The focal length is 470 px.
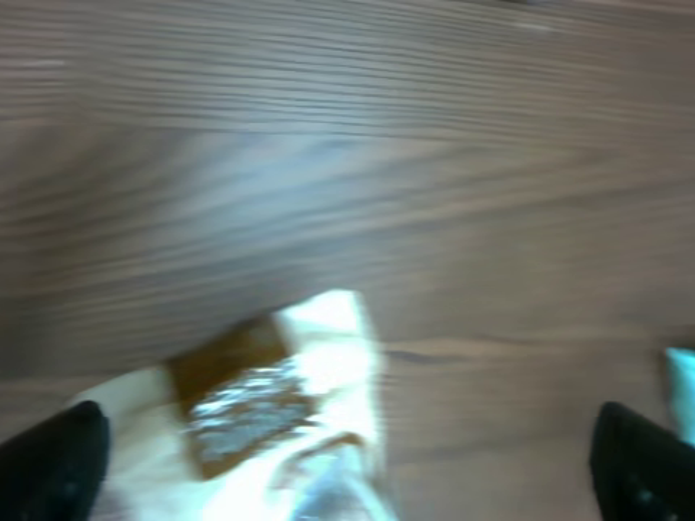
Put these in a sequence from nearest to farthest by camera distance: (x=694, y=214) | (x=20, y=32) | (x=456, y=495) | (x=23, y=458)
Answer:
(x=23, y=458) → (x=20, y=32) → (x=456, y=495) → (x=694, y=214)

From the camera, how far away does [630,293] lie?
0.337 meters

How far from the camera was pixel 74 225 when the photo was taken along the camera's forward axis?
22.7 cm

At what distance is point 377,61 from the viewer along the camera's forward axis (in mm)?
263

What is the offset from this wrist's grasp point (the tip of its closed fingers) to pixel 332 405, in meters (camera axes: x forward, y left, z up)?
(0.158, 0.006, -0.044)

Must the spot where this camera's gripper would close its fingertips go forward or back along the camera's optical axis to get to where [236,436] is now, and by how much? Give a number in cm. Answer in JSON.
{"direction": "forward", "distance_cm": 14.4}

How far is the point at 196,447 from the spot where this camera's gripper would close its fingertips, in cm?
17.0

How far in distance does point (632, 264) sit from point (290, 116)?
26.0 centimetres

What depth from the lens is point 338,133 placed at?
261mm

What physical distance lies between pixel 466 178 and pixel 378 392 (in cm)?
14.1

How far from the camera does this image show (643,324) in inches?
13.57

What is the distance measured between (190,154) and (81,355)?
0.379 feet

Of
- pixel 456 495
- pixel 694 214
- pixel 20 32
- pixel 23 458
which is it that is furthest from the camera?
pixel 694 214

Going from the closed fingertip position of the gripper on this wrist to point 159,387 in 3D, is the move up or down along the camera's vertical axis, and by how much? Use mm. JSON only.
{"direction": "down", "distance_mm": 33}

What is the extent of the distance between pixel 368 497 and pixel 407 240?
5.99 inches

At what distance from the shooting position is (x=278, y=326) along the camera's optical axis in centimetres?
26.0

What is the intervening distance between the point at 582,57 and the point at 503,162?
0.294 feet

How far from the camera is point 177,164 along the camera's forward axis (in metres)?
0.238

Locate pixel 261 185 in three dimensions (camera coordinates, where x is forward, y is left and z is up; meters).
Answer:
(0.252, 0.046, 0.040)

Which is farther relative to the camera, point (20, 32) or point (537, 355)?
point (537, 355)

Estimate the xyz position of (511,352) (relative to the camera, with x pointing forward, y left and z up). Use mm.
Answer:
(312, -109, -61)

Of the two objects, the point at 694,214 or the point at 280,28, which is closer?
the point at 280,28

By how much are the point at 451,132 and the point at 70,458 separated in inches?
10.01

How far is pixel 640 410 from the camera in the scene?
1.159 feet

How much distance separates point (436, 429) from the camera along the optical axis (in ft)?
0.990

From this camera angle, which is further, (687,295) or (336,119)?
(687,295)

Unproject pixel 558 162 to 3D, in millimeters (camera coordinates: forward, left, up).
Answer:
(306, -137, 64)
